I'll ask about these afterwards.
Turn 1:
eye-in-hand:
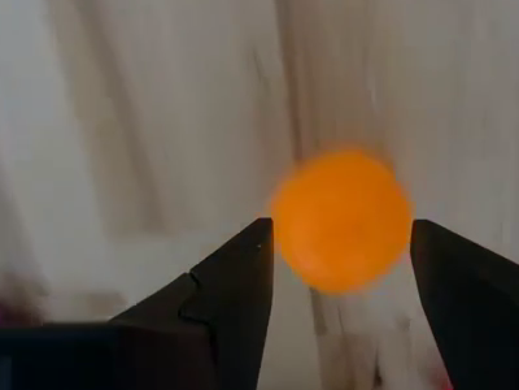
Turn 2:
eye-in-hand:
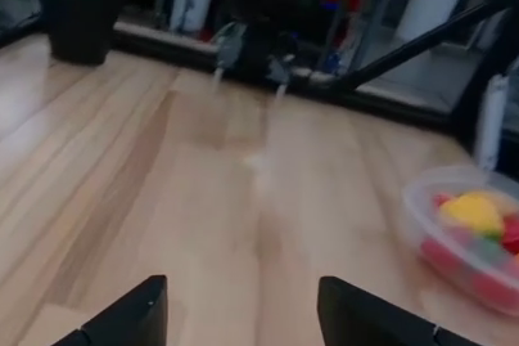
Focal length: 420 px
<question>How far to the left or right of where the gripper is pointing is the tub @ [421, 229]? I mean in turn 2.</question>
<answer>Right by 7.6 inches.</answer>
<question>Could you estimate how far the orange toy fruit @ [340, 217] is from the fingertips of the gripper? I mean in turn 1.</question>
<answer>1.5 inches.</answer>
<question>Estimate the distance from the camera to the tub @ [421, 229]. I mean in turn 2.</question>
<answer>15.5 inches.</answer>
